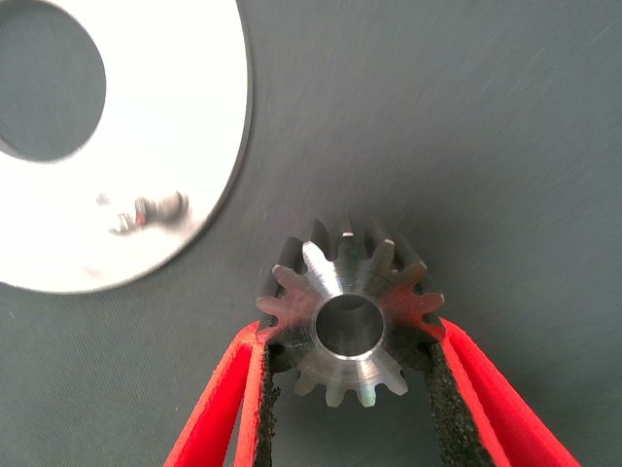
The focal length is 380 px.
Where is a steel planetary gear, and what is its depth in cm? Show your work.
Pixel: (355, 320)
Edges: (274, 277), (429, 362)
Size in the image = √((429 - 274)² + (362 - 277)²) = 177 px
Physical size ≈ 3.9 cm
Distance from the camera = focal length · physical size / size in the image = 380 · 3.9 / 177 = 8.4 cm
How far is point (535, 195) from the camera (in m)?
0.112
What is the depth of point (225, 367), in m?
0.078
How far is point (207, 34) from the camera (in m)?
0.104
